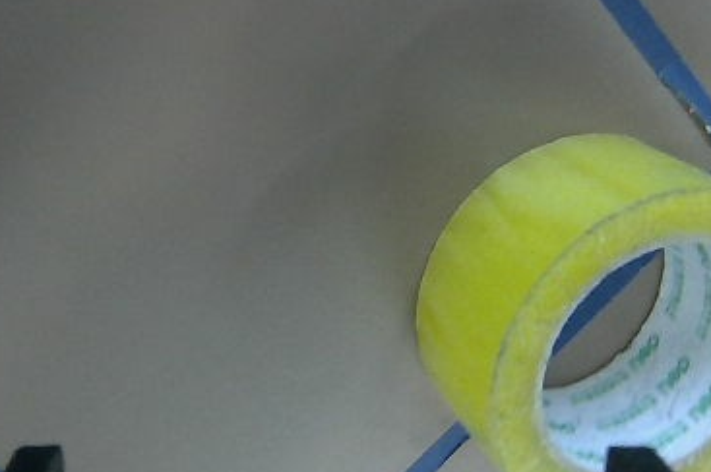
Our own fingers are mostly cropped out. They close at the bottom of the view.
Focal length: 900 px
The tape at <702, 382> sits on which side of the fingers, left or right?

right

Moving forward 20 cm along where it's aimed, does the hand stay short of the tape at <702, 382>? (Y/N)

N

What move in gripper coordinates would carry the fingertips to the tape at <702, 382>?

right by 12.9 cm, down by 3.2 cm, forward by 12.5 cm

